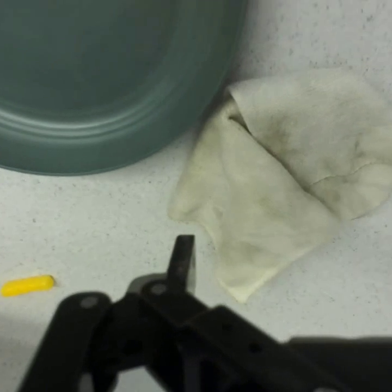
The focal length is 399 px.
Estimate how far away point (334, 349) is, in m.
0.091
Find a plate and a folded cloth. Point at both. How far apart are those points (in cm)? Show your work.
Plate: at (53, 82), depth: about 27.5 cm
Folded cloth: at (276, 164), depth: about 28.7 cm
Offset in the image plane: about 16.5 cm
Depth offset = 28.7 - 27.5 = 1.2 cm
Distance = sqrt(offset in the image plane^2 + depth offset^2) = sqrt(16.5^2 + 1.2^2) = 16.5 cm
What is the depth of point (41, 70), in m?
0.270
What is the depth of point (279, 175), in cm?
28.9
